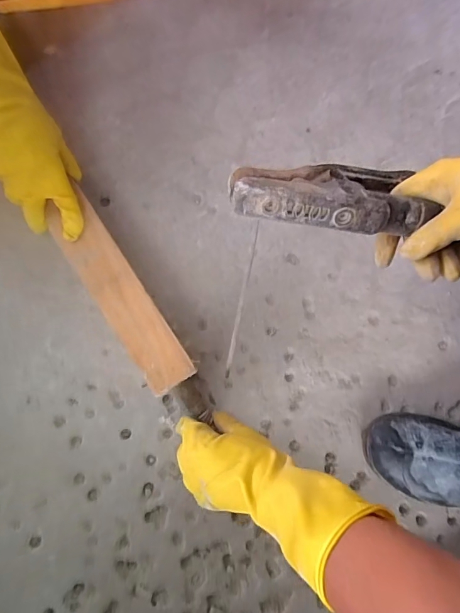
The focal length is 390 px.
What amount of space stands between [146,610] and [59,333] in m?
0.355

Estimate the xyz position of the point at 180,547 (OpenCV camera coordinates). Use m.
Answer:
(-0.062, 0.300, 0.482)

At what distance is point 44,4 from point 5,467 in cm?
61.9

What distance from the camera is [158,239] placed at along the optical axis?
53.8 centimetres

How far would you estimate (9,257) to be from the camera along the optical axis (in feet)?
1.636

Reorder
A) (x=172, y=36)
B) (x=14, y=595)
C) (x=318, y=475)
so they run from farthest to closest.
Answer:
(x=172, y=36) > (x=14, y=595) > (x=318, y=475)

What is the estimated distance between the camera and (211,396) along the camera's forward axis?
513 mm

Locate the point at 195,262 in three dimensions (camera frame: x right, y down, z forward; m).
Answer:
(-0.049, -0.062, 0.542)

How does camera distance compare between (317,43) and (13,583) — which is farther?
(317,43)

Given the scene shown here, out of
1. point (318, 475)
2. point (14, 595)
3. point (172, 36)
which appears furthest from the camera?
point (172, 36)

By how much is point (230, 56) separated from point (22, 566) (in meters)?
0.726

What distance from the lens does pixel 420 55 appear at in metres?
0.607

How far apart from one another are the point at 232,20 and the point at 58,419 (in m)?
0.616

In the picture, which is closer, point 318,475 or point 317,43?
point 318,475

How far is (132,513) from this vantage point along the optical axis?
0.485 metres

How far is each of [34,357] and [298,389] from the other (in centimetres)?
34.9

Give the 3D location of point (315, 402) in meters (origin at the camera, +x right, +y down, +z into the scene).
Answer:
(0.115, 0.130, 0.523)

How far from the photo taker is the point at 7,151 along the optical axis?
0.415 meters

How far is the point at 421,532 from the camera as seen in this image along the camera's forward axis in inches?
20.21

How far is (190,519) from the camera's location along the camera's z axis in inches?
19.13

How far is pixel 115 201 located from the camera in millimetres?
532

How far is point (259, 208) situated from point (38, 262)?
33.0 cm

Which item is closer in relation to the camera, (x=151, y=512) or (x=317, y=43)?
(x=151, y=512)
